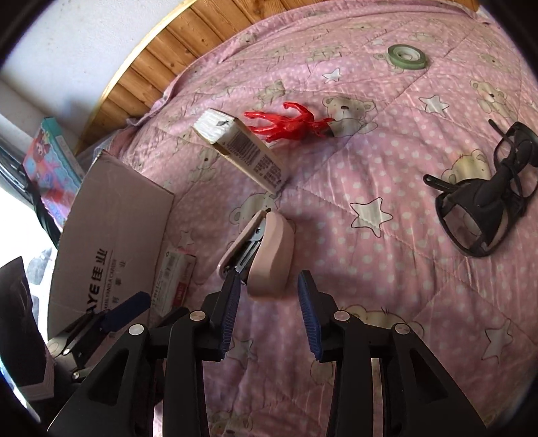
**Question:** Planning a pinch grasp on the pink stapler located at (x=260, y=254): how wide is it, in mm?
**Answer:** 42 mm

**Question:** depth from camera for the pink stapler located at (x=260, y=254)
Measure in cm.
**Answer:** 12.8 cm

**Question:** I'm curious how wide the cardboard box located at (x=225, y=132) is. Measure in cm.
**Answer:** 2.4 cm

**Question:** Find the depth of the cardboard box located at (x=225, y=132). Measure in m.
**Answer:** 0.114 m

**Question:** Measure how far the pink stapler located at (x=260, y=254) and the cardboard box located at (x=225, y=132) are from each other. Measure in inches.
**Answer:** 3.1 in

